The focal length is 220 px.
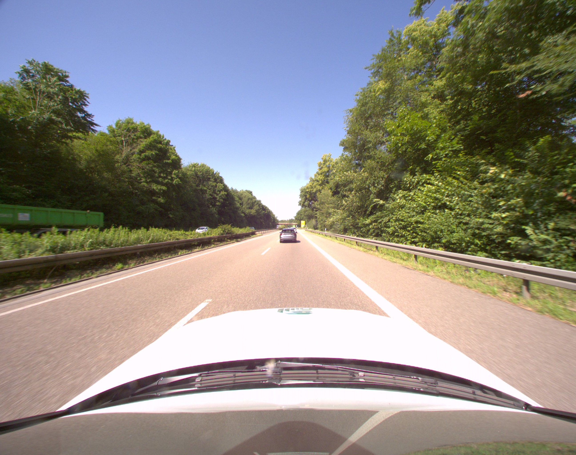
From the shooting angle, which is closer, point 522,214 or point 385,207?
point 522,214

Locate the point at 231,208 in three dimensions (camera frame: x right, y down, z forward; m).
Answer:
(-20.29, -5.65, 71.87)

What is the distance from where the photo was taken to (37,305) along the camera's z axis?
445 centimetres

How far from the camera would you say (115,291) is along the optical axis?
540 centimetres

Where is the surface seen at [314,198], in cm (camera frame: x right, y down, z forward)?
(560, -687, 5350)

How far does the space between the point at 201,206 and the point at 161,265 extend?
180 feet

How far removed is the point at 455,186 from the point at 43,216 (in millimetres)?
21487

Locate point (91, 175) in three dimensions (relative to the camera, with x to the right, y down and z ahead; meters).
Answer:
(-23.69, -5.89, 25.47)

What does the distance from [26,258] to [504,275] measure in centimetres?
1259

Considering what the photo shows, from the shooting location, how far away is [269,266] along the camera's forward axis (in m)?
8.43

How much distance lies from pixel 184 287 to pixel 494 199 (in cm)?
1055

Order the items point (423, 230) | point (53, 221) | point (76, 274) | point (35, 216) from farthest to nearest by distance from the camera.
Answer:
point (53, 221) > point (35, 216) > point (423, 230) > point (76, 274)

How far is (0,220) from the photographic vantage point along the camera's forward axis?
1089cm

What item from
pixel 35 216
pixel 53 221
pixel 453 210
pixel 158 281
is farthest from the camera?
pixel 53 221

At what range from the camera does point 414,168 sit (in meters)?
12.4

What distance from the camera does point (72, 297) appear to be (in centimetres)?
491

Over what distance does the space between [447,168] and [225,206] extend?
221 ft

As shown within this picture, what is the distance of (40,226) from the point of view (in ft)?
40.8

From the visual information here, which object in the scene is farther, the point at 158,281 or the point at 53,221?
the point at 53,221

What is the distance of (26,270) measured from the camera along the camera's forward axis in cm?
561

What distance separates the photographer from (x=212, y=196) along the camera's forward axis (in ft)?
215

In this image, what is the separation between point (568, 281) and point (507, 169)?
17.9ft

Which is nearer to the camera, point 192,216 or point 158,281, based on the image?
point 158,281
